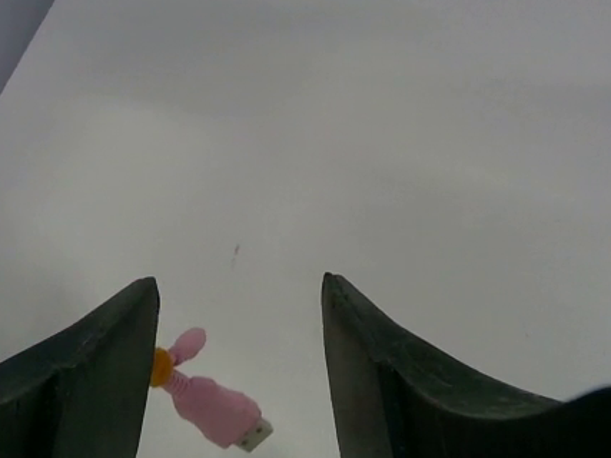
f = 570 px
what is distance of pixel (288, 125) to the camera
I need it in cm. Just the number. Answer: 36.3
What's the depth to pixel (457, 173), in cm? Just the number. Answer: 29.1
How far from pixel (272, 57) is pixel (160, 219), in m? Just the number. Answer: 0.138
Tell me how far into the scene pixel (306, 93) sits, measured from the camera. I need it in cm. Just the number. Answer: 36.5
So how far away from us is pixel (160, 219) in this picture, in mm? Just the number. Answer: 391
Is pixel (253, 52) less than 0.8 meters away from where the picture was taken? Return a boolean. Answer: true
